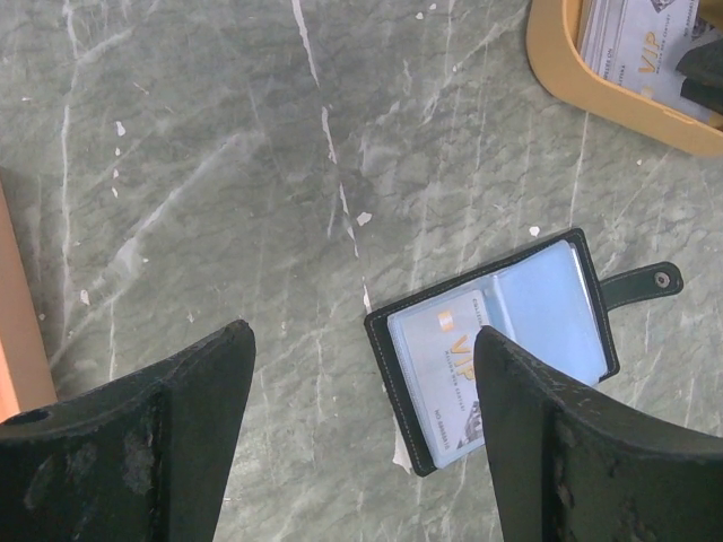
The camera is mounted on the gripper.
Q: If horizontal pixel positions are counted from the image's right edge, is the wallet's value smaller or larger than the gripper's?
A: smaller
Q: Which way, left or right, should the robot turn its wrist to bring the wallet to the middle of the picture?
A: right
